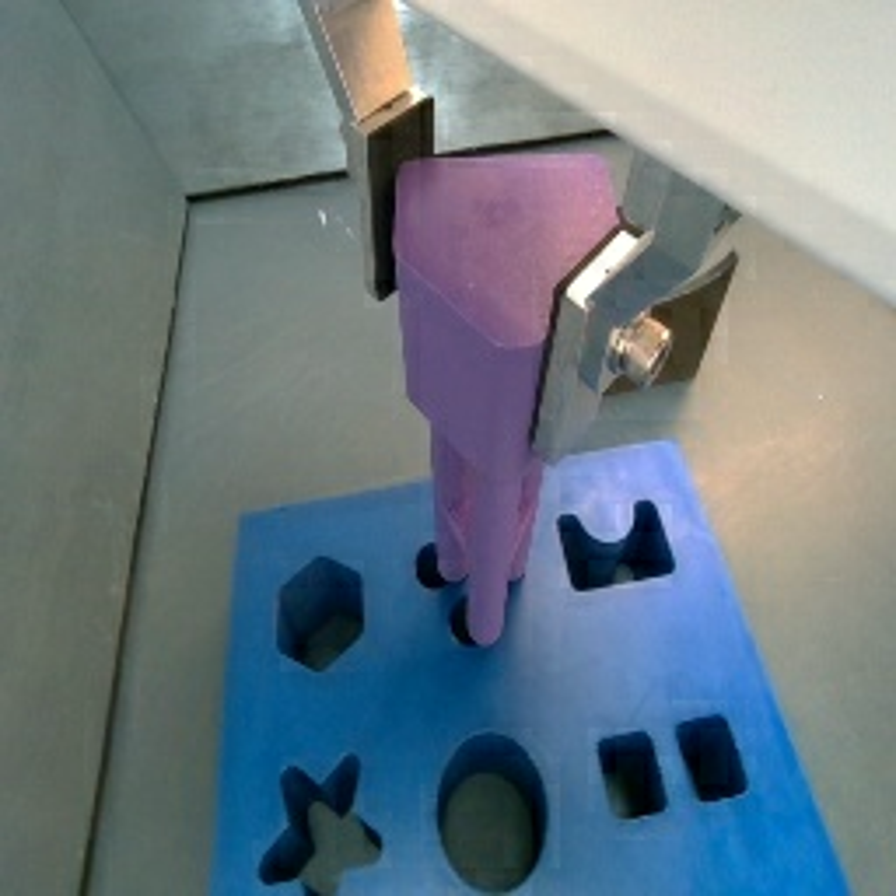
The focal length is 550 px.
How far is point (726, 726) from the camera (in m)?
0.223
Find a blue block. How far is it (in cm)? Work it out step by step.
Pixel: (642, 726)
Edge pixels: (229, 670), (761, 670)
Size in the image = 761 - 229 = 532 px
Physical size ≈ 22.9 cm
Depth = focal length × physical size / size in the image = 550 × 22.9 / 532 = 23.7 cm
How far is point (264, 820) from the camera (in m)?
0.211
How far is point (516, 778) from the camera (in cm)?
24.5
